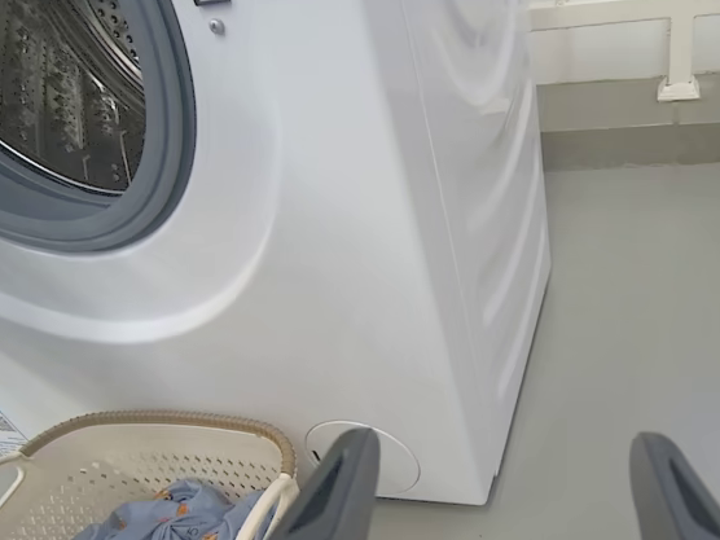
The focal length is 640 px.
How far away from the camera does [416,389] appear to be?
1.610ft

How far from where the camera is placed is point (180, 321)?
554 millimetres

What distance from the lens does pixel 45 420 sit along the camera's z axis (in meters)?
0.706

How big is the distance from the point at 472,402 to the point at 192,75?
0.993 feet

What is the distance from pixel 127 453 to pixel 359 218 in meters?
0.381

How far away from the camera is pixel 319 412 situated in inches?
21.70

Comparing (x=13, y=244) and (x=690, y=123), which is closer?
(x=13, y=244)

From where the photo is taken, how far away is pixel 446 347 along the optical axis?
1.496ft

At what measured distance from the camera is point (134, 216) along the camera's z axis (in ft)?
1.683

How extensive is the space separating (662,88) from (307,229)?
0.914 m

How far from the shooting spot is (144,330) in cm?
57.5

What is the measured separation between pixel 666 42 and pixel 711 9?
0.116m

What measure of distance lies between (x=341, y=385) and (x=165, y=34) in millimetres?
268

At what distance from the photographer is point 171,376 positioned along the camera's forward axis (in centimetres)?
58.8

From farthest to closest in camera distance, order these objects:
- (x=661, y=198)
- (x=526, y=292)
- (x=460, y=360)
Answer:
1. (x=661, y=198)
2. (x=526, y=292)
3. (x=460, y=360)

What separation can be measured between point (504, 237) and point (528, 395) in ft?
0.652

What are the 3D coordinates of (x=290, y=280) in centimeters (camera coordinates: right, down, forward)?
(-4.6, 0.9, 46.9)

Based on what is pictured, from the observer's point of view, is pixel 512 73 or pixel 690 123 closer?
pixel 512 73

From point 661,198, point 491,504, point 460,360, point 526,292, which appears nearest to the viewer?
point 460,360

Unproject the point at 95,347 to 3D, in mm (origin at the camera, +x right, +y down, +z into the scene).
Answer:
(-225, 70, 601)

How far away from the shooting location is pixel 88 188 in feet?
2.061

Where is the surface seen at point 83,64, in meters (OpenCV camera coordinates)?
(-0.267, -0.200, 0.718)

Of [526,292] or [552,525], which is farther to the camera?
[526,292]
